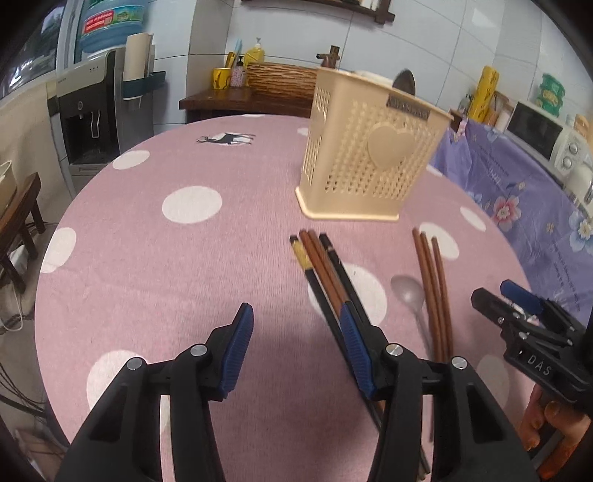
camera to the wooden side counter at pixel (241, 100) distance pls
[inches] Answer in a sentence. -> Seen from the camera, the wooden side counter at pixel (241, 100) lies at a depth of 25.2 inches.
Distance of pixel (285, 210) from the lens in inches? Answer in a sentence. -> From where the picture was taken, pixel (285, 210) is about 9.8 inches away.
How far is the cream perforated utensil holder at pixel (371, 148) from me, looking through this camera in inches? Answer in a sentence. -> The camera depth at the cream perforated utensil holder at pixel (371, 148) is 7.5 inches.
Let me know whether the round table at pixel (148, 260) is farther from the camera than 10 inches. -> nope
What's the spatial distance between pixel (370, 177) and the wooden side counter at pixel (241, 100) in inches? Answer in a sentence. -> As the crow flies, pixel (370, 177) to the wooden side counter at pixel (241, 100) is 25.9 inches.
